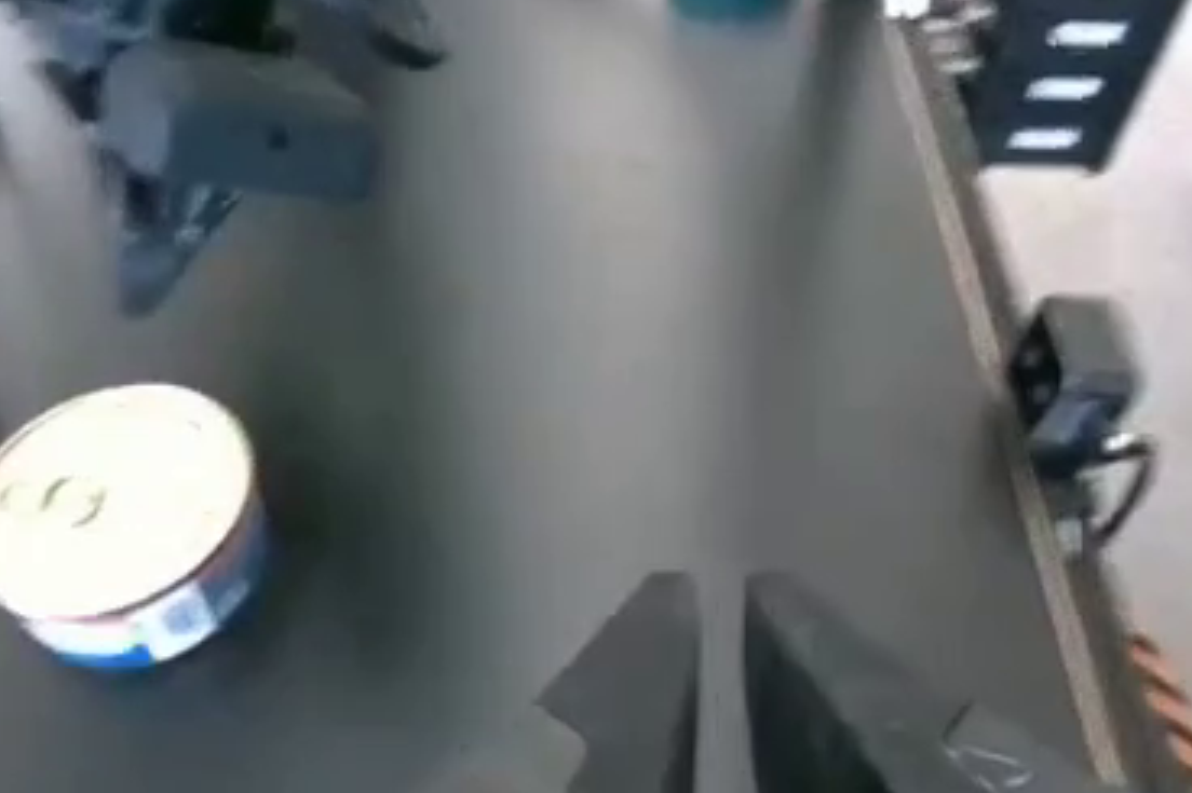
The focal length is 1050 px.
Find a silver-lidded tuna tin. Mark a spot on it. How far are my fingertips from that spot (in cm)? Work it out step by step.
Where the fingertips would meet: pixel (722, 615), depth ≈ 11.0 cm
Silver-lidded tuna tin: pixel (114, 532), depth ≈ 31.7 cm
Forward = object depth − fingertip depth = 31.7 − 11.0 = 20.7 cm
Right of the fingertips ≈ -16.5 cm
Down from the fingertips ≈ 1.1 cm
Total distance = √(forward² + right² + down²) = √(20.7² + (-16.5)² + 1.1²) = 26.5 cm
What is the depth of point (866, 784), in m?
0.065
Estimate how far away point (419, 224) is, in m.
0.476
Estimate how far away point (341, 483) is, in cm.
38.7
